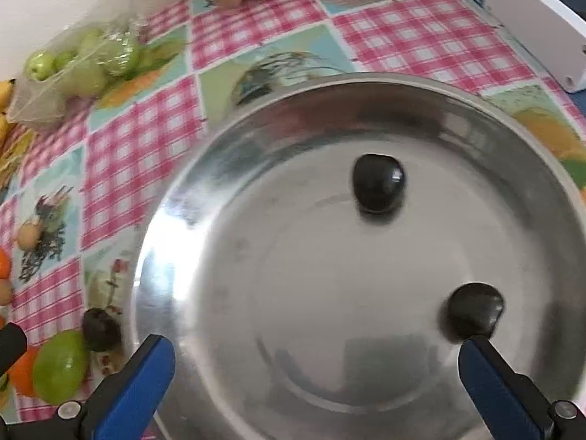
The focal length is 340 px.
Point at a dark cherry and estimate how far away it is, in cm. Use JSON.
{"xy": [378, 177], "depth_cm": 16.2}
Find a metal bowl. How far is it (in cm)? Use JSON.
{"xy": [317, 408], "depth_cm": 15.0}
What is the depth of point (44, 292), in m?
0.213
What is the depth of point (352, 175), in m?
0.170
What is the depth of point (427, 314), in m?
0.155
